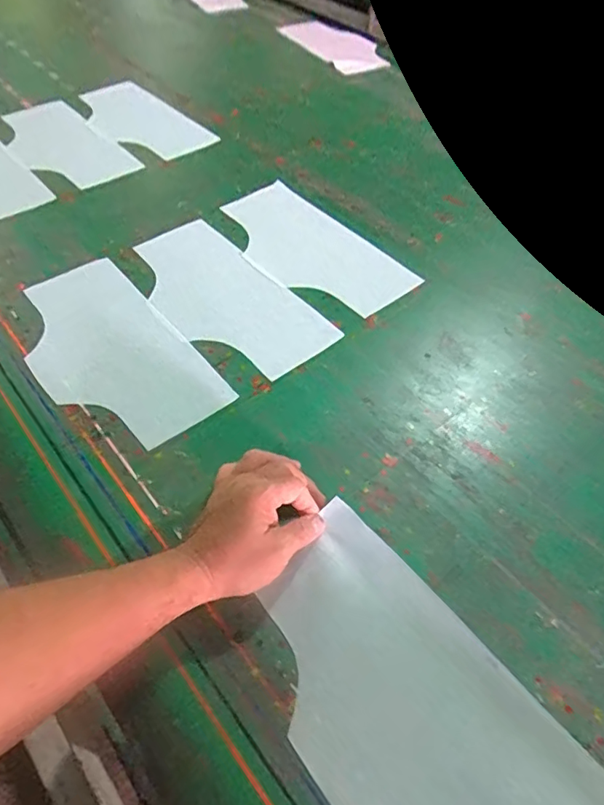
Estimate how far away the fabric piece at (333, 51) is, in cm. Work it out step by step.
Endpoints: (277, 29), (389, 64)
Actual size: about 29.8 cm
Apparent size = sqrt((389 - 277)^2 + (64 - 29)^2) = 117 px
Focal length: about 530 px
Distance = focal length * actual size / apparent size = 530 * 29.8 / 117 = 135.0 cm
